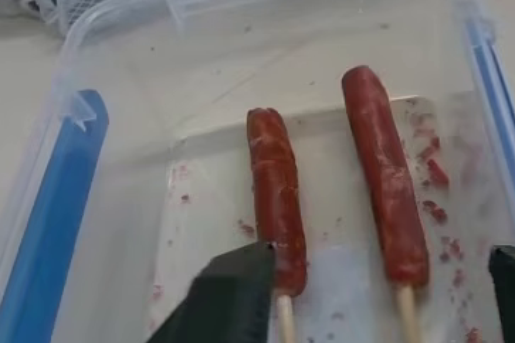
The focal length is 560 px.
I'd like to know the width of the sausage at pixel 400,237. Use millimeters. A rough figure will do.
Answer: 15 millimeters
How far is the sausage at pixel 400,237 from where the picture was taken in millimeters? A rough figure will do.
Answer: 176 millimeters
